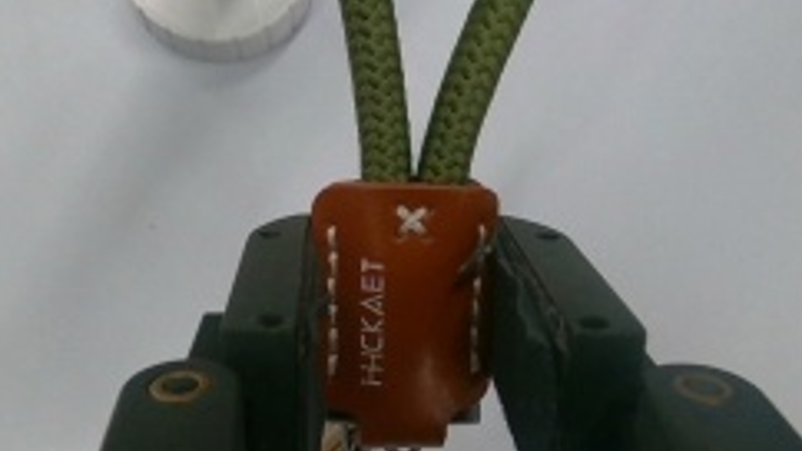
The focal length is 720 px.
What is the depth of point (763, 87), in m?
0.232
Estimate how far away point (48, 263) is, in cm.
21.7
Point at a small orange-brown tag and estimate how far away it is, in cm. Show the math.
Pixel: (402, 233)
Opposite edges: (404, 184), (404, 446)
Apparent size = 446 − 184 = 262 px
Physical size ≈ 3.8 cm
Distance from the camera = focal length × physical size / apparent size = 720 × 3.8 / 262 = 10.4 cm
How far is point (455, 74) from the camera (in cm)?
10.2
